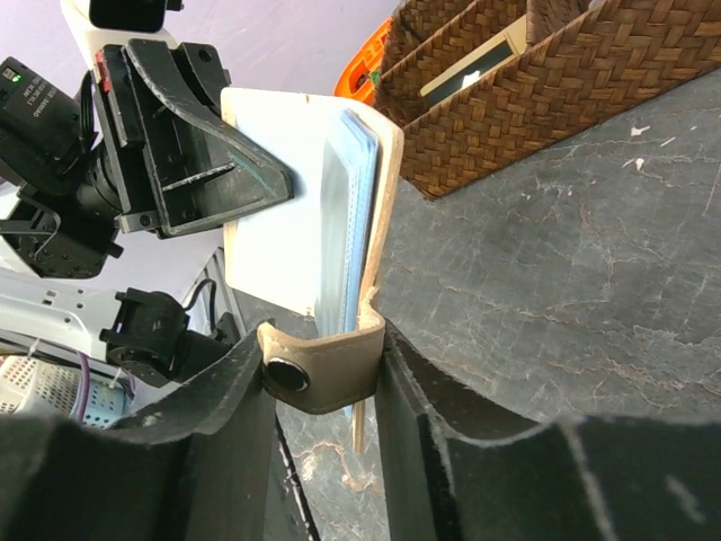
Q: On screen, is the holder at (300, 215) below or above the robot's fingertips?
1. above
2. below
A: 1
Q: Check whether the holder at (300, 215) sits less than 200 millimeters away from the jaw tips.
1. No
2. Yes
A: 2
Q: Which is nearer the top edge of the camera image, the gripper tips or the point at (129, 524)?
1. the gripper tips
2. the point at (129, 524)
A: 1
